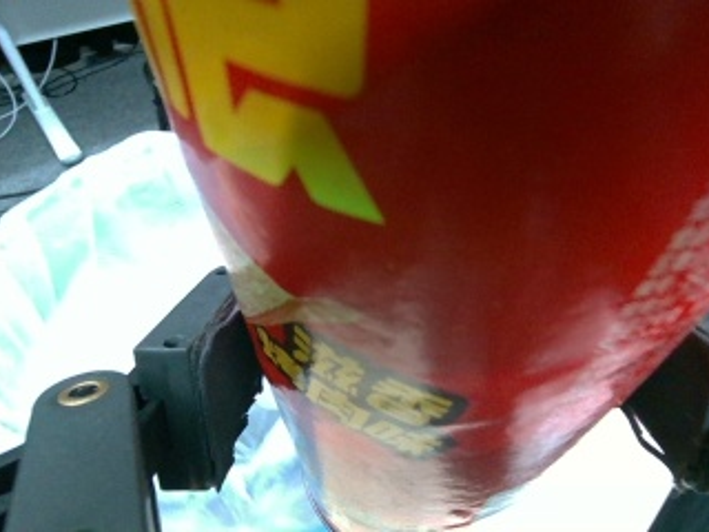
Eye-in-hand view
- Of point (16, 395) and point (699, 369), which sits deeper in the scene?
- point (16, 395)
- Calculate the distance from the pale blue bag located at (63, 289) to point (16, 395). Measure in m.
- about 0.082 m
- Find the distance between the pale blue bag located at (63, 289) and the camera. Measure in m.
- about 0.295 m
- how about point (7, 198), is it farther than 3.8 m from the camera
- no
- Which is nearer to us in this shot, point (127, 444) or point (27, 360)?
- point (127, 444)
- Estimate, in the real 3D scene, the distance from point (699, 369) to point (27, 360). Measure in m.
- about 0.288 m
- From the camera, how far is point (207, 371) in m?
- about 0.075 m
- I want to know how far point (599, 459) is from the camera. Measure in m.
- about 0.432 m
